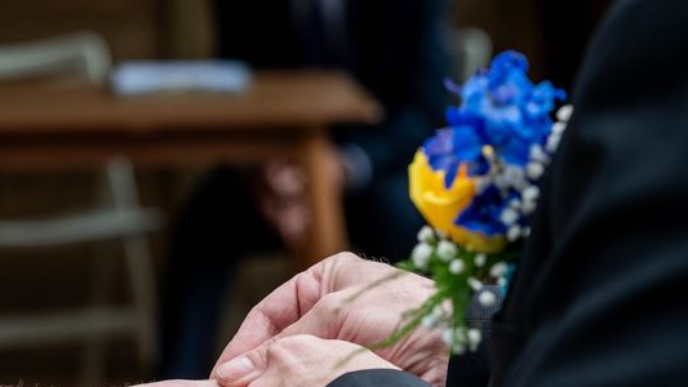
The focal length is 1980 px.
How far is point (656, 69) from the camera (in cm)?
169.2
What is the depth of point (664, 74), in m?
1.691
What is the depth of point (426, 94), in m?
3.741
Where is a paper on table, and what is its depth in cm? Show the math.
Location: (181, 76)
Edge pixels: (111, 78), (251, 75)
Span in the image = √((251 − 111)² + (78 − 75)²) = 140 px
Actual span ≈ 24.8 cm
Distance = focal length × actual span ÷ span in the image = 1980 × 24.8 ÷ 140 = 350.7 cm
